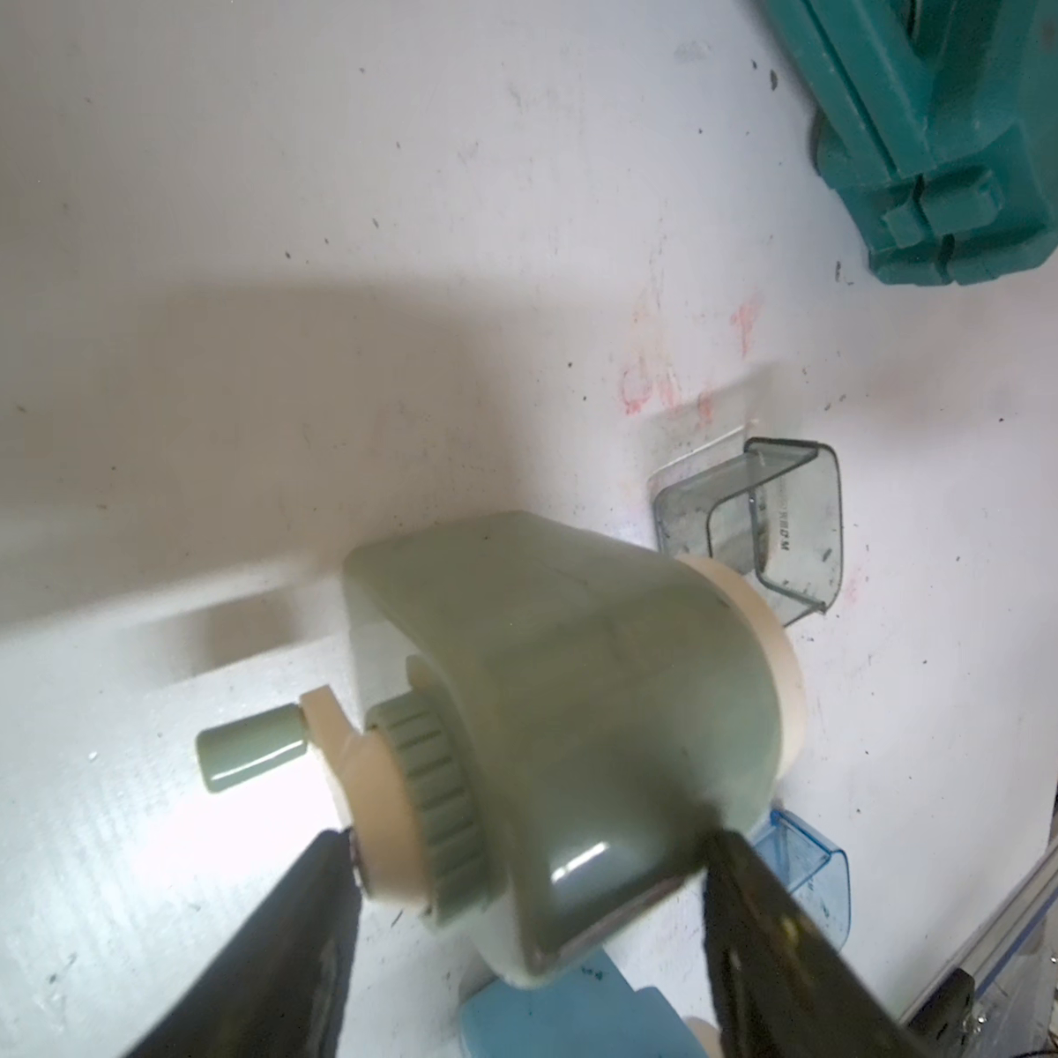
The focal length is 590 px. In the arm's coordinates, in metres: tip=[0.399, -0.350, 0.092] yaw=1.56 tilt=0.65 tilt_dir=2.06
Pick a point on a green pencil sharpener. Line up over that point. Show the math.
Green pencil sharpener: pixel (566, 697)
Spot straight below the gripper: (529, 862)
Offset right in the picture: about 0.003 m
Offset up in the picture: about 0.028 m
Picture right, in the arm's axes = (cos(yaw), sin(yaw)) = (cos(1.56), sin(1.56)) = (0.011, 1.000)
Picture up, in the arm's axes = (-sin(yaw), cos(yaw)) = (-1.000, 0.011)
Move = offset right * picture right + offset up * picture up = 0.003 * (0.011, 1.000) + 0.028 * (-1.000, 0.011) = (-0.028, 0.003) m
Goal = tip + move = (0.399, -0.350) + (-0.028, 0.003) = (0.371, -0.347) m
Length of the move = sqrt((-0.028)^2 + 0.003^2) = 0.028 m
Lined up already (within 0.02 m)? 0.028 >= 0.02, so no
